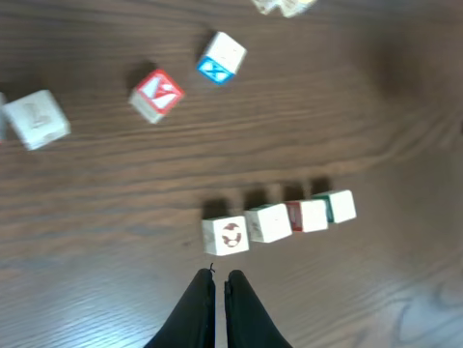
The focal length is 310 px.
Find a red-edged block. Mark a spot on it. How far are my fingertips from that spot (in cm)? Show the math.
Where the fingertips would meet: pixel (217, 285), depth ≈ 9.5 cm
Red-edged block: pixel (158, 93), depth ≈ 25.8 cm
Ahead = object depth - fingertip depth = 25.8 - 9.5 = 16.3 cm
Right of the fingertips ≈ -5.0 cm
Down from the fingertips ≈ -10.0 cm
Distance = √(ahead² + right² + down²) = √(16.3² + (-5.0)² + (-10.0)²) = 19.8 cm
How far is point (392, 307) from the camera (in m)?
0.387
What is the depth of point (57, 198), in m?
0.245
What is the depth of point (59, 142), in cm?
25.0
